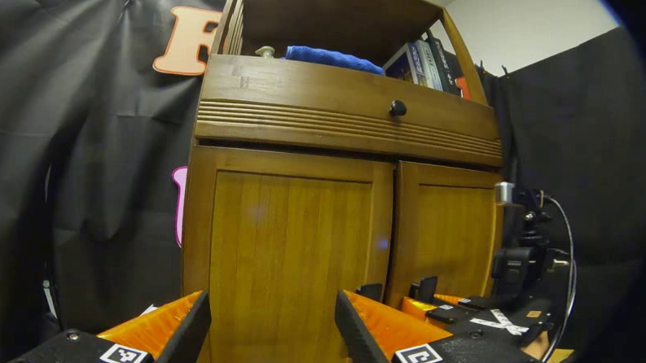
Guess how far the spot at (171, 124) is from the lens. [cm]

61.1 centimetres

Guess how far the spot at (441, 269) is from the lens. [cm]

36.4 centimetres

Guess how far the wooden shoe cabinet at pixel (323, 120) is from the lens. [cm]

34.0 centimetres

Guess how far the blue cloth at pixel (328, 54) is from the lens. [cm]

38.8 centimetres

Guess how far the round knob at pixel (397, 109) is from the lens. [cm]

35.4 centimetres

